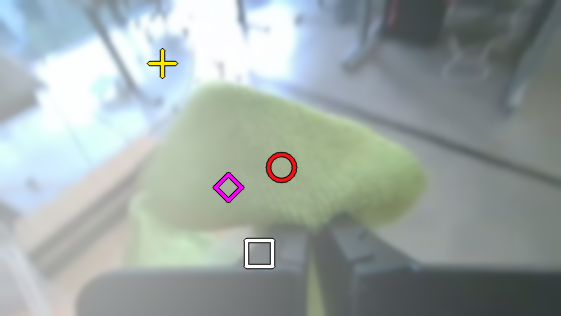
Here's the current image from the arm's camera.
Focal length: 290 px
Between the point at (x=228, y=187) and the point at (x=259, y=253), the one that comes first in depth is the point at (x=259, y=253).
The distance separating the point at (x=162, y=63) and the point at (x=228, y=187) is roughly 292.4 cm.
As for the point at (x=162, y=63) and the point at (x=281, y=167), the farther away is the point at (x=162, y=63).
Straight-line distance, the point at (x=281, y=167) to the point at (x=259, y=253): 3.7 cm.
